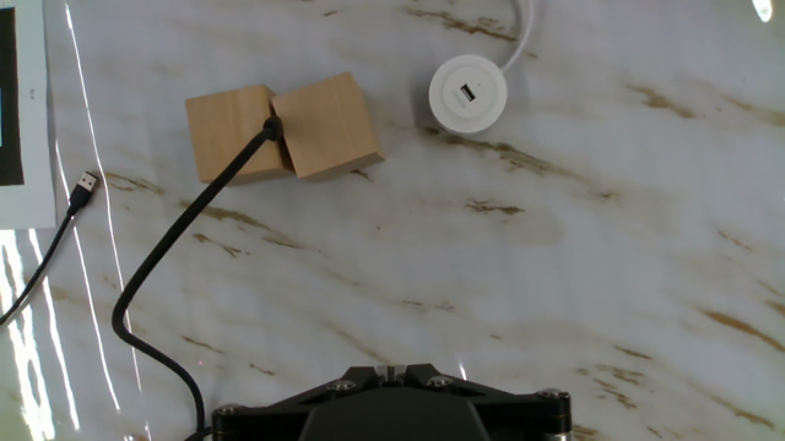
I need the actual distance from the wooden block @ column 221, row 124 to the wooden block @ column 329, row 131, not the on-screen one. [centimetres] 7.8
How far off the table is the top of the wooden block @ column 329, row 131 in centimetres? 5.7
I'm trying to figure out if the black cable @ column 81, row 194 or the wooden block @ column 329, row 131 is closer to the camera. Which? wooden block
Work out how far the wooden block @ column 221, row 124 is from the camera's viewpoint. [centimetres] 39.7
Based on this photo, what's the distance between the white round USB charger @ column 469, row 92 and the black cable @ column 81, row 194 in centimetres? 32.4
